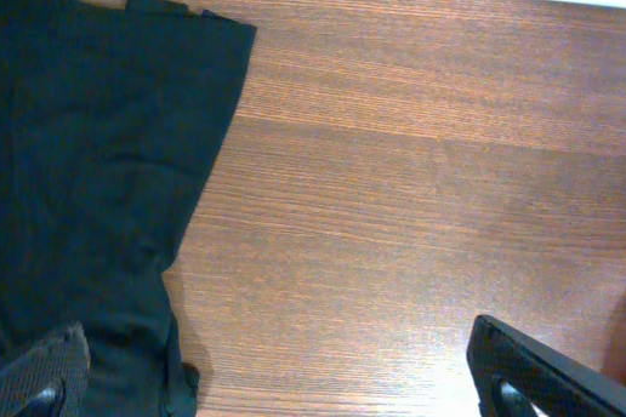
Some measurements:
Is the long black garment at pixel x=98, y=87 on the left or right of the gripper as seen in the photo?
Left
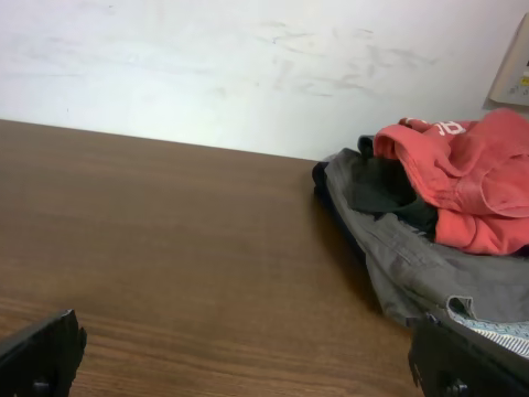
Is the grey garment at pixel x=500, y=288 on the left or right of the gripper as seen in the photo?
Right
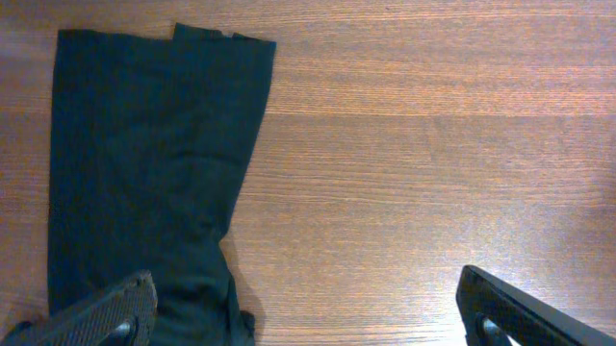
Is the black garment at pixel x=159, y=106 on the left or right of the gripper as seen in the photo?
Left
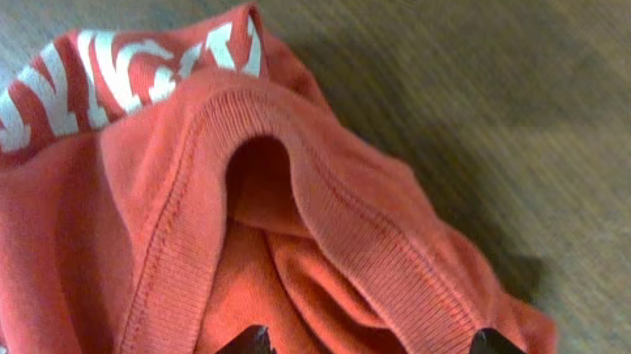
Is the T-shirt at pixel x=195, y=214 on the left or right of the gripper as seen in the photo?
Left
